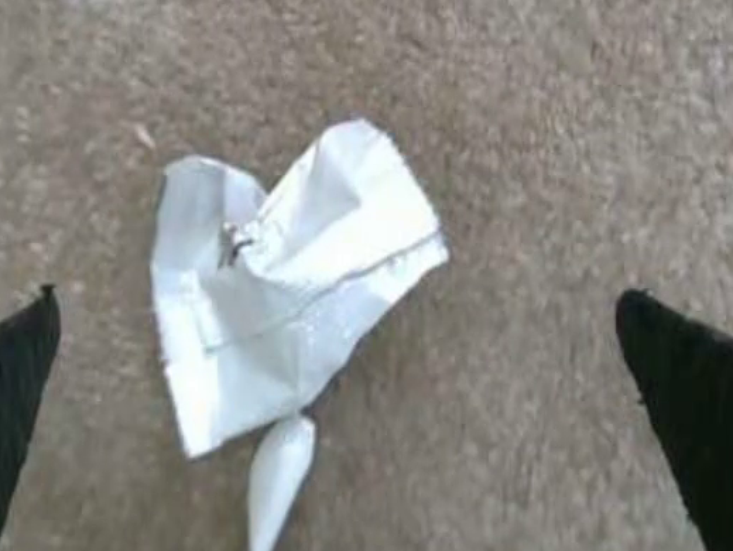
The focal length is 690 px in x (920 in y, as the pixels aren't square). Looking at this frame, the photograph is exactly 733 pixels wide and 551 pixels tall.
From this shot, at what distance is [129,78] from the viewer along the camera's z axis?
200mm

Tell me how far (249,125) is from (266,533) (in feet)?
0.289

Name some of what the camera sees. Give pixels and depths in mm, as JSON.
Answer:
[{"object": "floor", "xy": [596, 27], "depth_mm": 213}]

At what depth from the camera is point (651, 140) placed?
8.35 inches

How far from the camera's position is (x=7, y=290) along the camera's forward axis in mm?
191

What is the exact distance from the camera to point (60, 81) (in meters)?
0.198

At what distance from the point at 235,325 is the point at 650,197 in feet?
0.404

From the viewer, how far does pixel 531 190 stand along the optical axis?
8.16 inches

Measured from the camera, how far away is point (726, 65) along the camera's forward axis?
21.5 centimetres

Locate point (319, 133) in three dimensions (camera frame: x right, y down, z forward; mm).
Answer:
(-14, -31, 203)

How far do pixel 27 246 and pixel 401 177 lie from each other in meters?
0.109

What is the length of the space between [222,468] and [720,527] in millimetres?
124

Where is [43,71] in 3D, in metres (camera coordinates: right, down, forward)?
(-0.097, -0.046, 0.198)

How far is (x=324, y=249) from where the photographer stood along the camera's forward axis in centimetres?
18.3

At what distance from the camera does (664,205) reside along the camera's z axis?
21.0 cm
